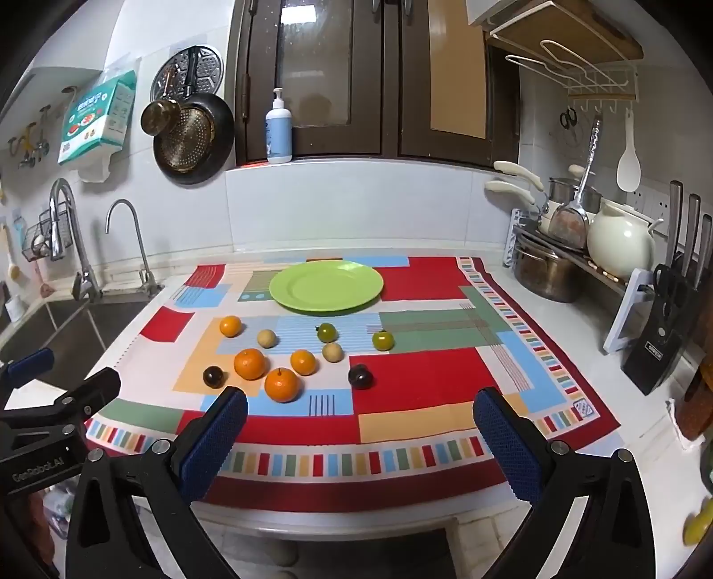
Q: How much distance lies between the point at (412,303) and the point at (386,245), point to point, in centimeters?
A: 20.8 cm
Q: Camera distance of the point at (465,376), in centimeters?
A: 33.4 cm
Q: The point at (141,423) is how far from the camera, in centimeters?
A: 23.3 cm
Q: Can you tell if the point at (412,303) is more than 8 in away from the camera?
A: yes
